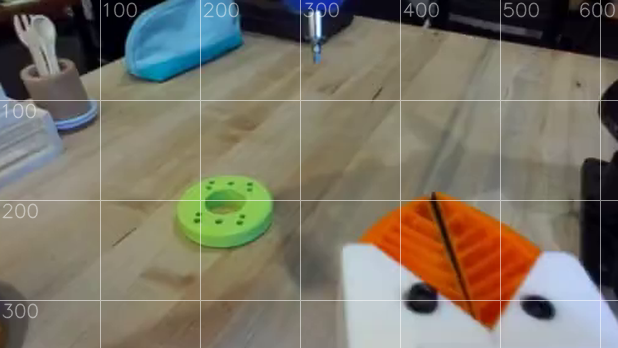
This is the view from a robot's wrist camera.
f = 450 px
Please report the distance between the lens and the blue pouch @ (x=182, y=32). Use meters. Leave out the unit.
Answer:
0.698
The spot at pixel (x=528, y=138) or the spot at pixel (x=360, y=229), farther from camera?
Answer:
spot at pixel (x=528, y=138)
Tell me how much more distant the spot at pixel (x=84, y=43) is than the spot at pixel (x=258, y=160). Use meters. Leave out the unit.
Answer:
2.001
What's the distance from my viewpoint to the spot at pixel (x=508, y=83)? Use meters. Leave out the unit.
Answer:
0.696
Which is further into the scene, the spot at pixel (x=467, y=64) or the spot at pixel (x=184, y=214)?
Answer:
spot at pixel (x=467, y=64)
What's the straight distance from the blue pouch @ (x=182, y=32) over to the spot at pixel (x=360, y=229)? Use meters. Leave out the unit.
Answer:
0.455
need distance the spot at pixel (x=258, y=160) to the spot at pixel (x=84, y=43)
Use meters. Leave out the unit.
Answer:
2.422
